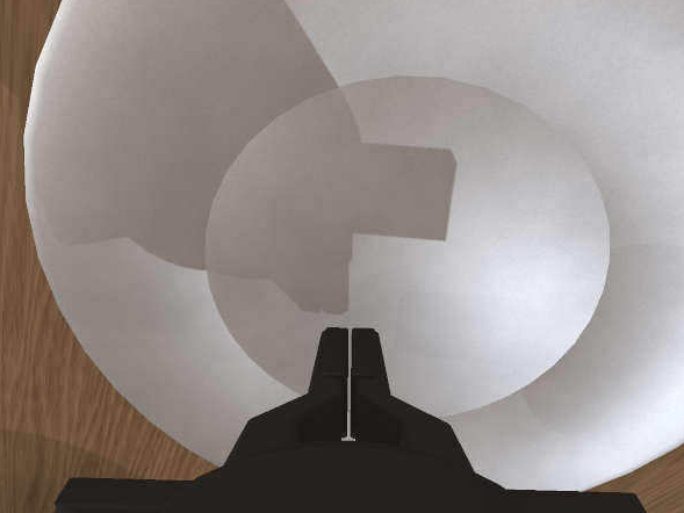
Work out how far the plate near (x=389, y=208) is from the camera's viewpoint. 125 mm
Which lies at the greater depth: the point at (x=71, y=78) or the point at (x=546, y=241)? the point at (x=546, y=241)
Is it more than 50 mm from the camera to the point at (x=396, y=212)? yes
depth from camera for the point at (x=612, y=176) 112 mm
Camera-to-point at (x=566, y=123) range? 108 mm
What's the range from the camera to the point at (x=380, y=146)? 116 mm
What's the depth of the point at (x=216, y=12) in this frame? 96 mm
